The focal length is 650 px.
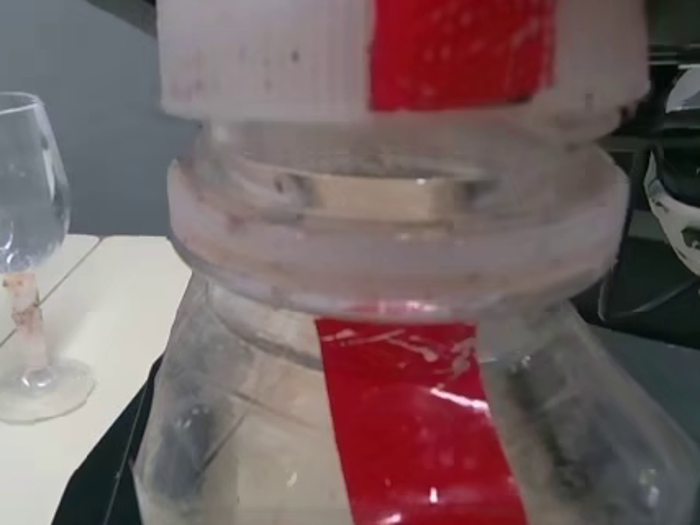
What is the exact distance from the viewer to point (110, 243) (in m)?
0.610

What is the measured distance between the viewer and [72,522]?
62mm

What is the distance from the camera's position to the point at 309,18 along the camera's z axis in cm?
7.2

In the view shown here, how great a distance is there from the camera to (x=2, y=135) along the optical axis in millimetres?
321

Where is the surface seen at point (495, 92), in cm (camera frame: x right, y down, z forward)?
(1.5, -1.8, 7.1)

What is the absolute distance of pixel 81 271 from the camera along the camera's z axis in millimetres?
556

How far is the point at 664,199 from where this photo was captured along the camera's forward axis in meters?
0.268

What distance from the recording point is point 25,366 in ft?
1.354

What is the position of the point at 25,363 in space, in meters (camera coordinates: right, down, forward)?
(-0.216, 0.067, 0.411)

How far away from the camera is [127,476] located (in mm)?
66

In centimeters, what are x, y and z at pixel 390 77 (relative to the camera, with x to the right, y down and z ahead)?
(0.4, -2.0, 7.0)

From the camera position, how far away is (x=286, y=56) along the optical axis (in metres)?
0.072
